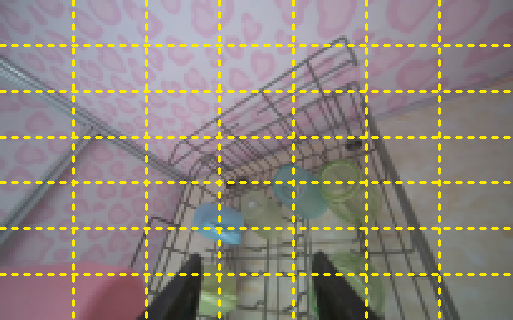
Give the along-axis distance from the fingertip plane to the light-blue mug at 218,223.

Around 24.2 cm.

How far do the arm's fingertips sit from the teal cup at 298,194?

Around 19.1 cm.

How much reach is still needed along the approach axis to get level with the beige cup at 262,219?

Around 19.0 cm.

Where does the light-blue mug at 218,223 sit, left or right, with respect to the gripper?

Left.

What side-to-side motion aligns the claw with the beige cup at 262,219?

Right: 1.6 cm.

